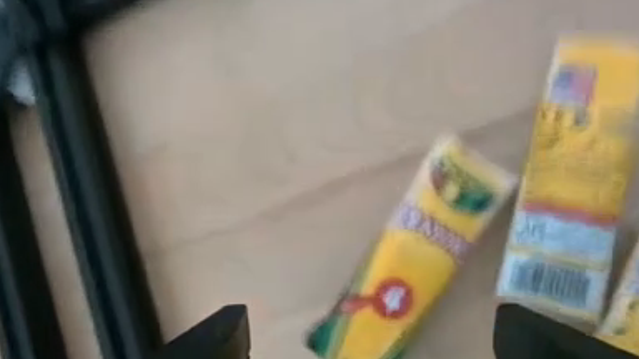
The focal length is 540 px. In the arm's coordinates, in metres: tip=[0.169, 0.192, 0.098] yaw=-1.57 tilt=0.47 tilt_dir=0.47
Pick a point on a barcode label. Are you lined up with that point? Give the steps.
Barcode label: at (553, 280)
Where the gripper would land: (407, 297)
Offset right in the image ≈ 0.048 m
Offset up in the image ≈ 0.006 m
Image right, in the arm's axes = (cos(yaw), sin(yaw)) = (cos(-1.57), sin(-1.57)) = (0.001, -1.000)
Image up, in the arm's axes = (-sin(yaw), cos(yaw)) = (1.000, 0.001)
Move = offset right · image right + offset up · image up = 0.048 · (0.001, -1.000) + 0.006 · (1.000, 0.001) = (0.006, -0.048) m
New position = tip + move = (0.169, 0.192) + (0.006, -0.048) = (0.175, 0.144) m
Distance to move = √(0.006² + (-0.048)²) = 0.048 m
Lined up (within 0.02 m)? 0.048 ≥ 0.02, so no
